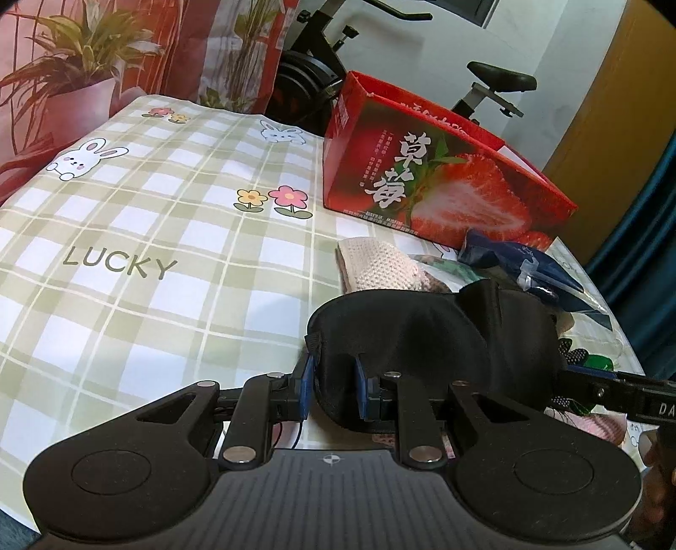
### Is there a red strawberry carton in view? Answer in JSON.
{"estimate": true}

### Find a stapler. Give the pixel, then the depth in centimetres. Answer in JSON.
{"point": null, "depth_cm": null}

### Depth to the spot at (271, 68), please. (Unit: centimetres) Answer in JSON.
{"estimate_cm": 81.0}

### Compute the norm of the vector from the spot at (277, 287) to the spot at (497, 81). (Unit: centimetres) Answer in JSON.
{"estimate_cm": 101.8}

